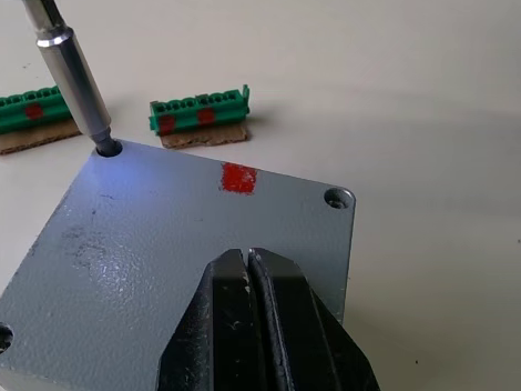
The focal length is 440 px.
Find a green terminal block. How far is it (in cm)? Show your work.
Location: (228, 107)
Edge pixels: (150, 120), (248, 102)
Size in the image = sqrt((248 - 150)**2 + (120 - 102)**2) = 100 px
Actual size ~ 4.8 cm
Distance = focal length * actual size / size in the image = 440 * 4.8 / 100 = 21.1 cm
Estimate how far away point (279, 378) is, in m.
0.062
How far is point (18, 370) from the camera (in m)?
0.092
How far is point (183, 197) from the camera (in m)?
0.120
